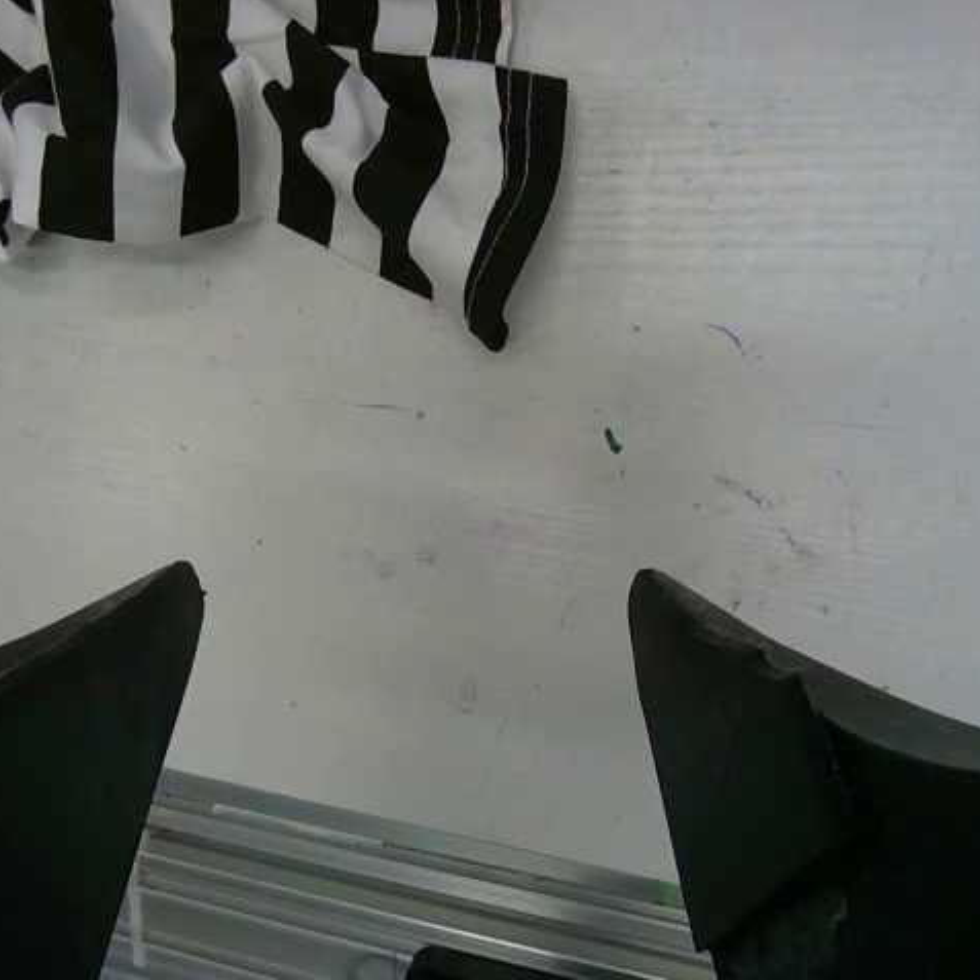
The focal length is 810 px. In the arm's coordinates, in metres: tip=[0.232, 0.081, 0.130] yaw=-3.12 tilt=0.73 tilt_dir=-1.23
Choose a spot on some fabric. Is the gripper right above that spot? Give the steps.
Fabric: pixel (366, 122)
Where the gripper would land: (523, 481)
Offset right in the picture: about -0.043 m
Offset up in the picture: about 0.104 m
Picture right, in the arm's axes = (cos(yaw), sin(yaw)) = (cos(-3.12), sin(-3.12)) = (-1.000, -0.022)
Picture up, in the arm's axes = (-sin(yaw), cos(yaw)) = (0.022, -1.000)
Move = offset right * picture right + offset up * picture up = -0.043 * (-1.000, -0.022) + 0.104 * (0.022, -1.000) = (0.045, -0.103) m
Target = tip + move = (0.232, 0.081) + (0.045, -0.103) = (0.277, -0.022) m
Length of the move = sqrt(0.045^2 + (-0.103)^2) = 0.112 m
Lined up (within 0.02 m)? 0.112 >= 0.02, so no
